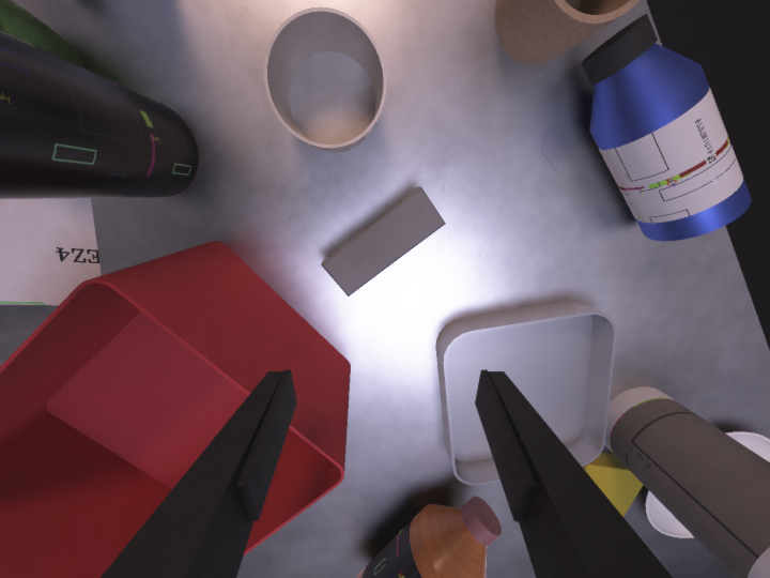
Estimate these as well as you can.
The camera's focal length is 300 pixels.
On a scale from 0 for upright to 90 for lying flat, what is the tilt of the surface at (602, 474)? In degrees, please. 90
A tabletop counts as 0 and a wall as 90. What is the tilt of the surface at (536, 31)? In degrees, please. 88
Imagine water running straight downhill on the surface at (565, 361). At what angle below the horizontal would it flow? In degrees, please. 0
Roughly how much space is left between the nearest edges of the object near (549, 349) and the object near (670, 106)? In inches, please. 2
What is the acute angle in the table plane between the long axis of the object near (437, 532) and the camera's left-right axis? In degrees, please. 53
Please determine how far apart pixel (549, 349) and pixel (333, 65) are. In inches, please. 10
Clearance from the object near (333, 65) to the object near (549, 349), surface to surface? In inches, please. 5
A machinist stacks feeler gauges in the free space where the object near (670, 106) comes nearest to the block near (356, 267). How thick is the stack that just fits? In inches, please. 4
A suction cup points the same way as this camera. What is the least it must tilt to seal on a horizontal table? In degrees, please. 18
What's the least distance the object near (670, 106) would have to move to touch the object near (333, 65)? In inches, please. 4
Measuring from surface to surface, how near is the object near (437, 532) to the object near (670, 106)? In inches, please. 9
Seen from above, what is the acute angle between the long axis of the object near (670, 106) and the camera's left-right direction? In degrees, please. 50
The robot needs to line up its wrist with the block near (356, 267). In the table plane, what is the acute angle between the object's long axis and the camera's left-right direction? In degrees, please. 37
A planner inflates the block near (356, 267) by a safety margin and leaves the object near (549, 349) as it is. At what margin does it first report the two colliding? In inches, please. 3
